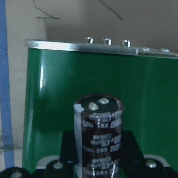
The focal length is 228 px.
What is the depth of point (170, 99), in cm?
18.1
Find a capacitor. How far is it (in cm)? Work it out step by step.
Position in the image: (98, 134)
Endpoints: (74, 137), (121, 137)
Span in the image = 121 − 74 = 47 px
Physical span ≈ 2.8 cm
Depth = focal length × physical span ÷ span in the image = 228 × 2.8 ÷ 47 = 13.6 cm
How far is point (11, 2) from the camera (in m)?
0.226
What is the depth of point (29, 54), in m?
0.167
